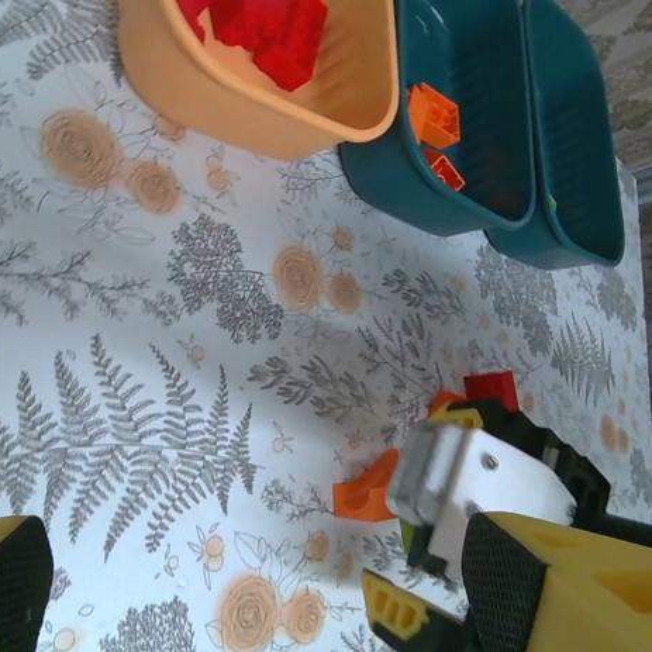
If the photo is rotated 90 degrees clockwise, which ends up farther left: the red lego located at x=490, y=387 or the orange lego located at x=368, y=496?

The orange lego

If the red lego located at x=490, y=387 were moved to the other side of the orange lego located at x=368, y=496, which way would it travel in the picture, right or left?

Left

